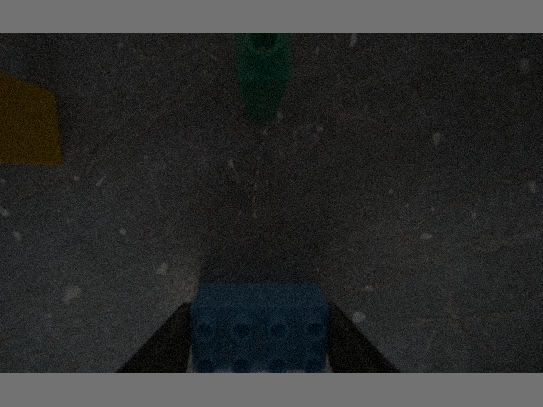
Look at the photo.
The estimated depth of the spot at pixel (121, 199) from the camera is ninety-seven millimetres.
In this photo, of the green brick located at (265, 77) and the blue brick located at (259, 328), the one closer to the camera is the green brick.
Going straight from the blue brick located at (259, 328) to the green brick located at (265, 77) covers ninety millimetres.
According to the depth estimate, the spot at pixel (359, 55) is ninety millimetres from the camera.
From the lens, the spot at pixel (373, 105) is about ninety-three millimetres away.
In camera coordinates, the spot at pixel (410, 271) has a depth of one hundred five millimetres.
